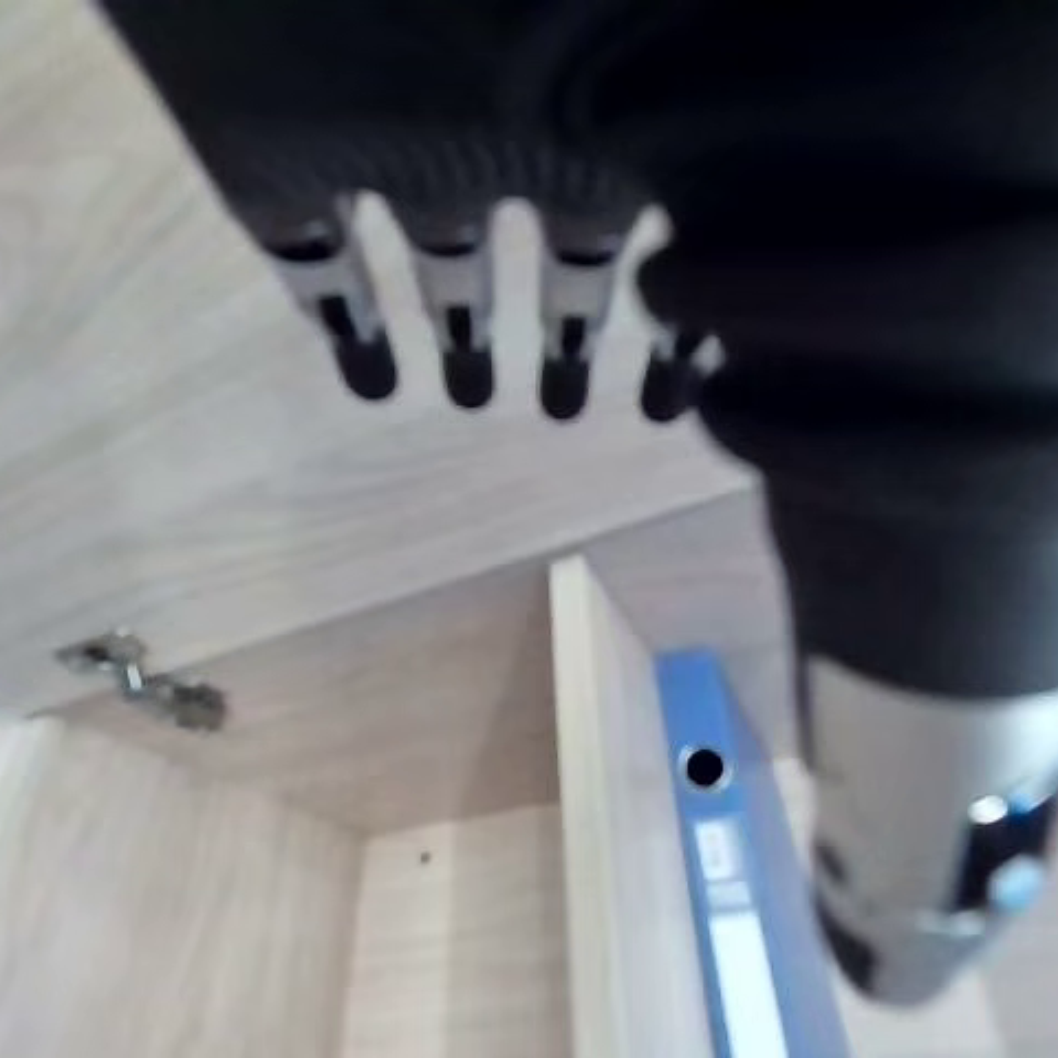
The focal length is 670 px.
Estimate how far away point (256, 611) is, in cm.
34.6
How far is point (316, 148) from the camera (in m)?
0.06
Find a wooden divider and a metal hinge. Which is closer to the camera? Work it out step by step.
Wooden divider: pixel (605, 884), depth: about 23.2 cm
Metal hinge: pixel (142, 682), depth: about 38.7 cm
Depths: 23.2 < 38.7
Closer to the camera: wooden divider
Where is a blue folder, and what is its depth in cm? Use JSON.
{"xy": [737, 951], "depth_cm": 30.9}
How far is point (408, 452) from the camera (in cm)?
26.7
